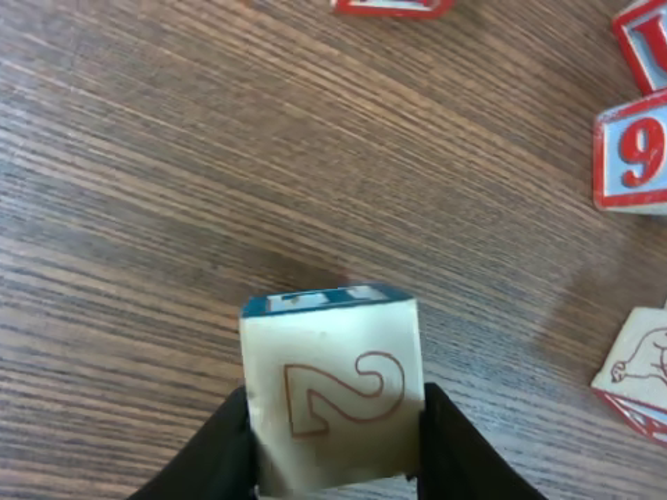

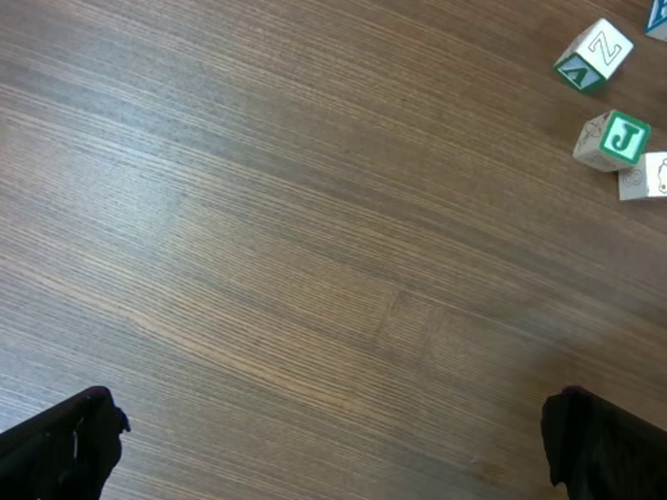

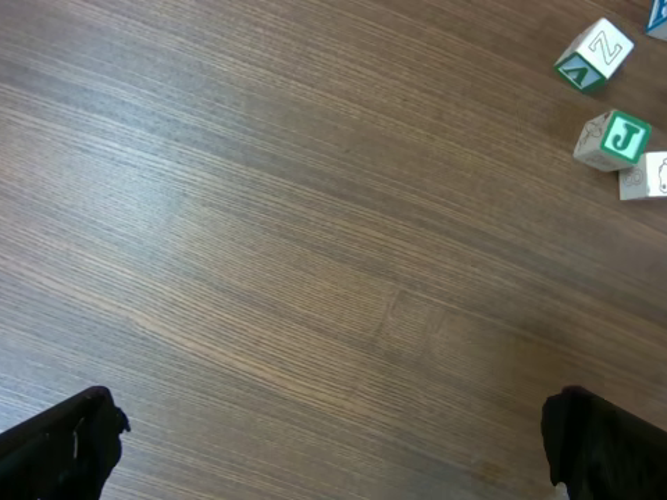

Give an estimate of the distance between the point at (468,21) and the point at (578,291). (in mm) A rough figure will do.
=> roughly 215 mm
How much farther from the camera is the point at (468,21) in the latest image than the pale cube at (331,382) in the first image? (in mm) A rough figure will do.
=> 249 mm
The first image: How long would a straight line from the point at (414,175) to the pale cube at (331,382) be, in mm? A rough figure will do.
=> roughly 63 mm
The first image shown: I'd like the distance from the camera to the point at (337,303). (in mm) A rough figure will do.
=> roughly 83 mm
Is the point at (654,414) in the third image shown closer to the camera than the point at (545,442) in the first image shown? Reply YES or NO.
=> NO
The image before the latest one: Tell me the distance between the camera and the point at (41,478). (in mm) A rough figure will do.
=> roughly 74 mm
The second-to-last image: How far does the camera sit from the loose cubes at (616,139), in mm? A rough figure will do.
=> roughly 303 mm
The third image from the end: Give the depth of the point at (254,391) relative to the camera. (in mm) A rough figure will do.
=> roughly 77 mm
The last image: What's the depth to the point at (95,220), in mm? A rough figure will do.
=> roughly 310 mm
